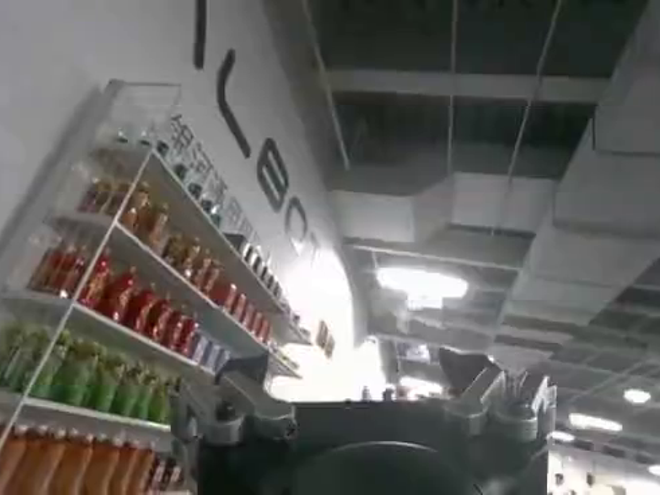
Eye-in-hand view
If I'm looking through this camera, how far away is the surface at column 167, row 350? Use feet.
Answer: 6.9 ft
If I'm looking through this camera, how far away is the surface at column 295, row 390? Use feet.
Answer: 15.5 ft
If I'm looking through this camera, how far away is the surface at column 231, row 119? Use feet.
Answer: 10.1 ft
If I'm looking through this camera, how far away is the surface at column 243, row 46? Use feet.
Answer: 10.3 ft
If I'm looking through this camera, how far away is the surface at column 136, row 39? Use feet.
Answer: 7.0 ft
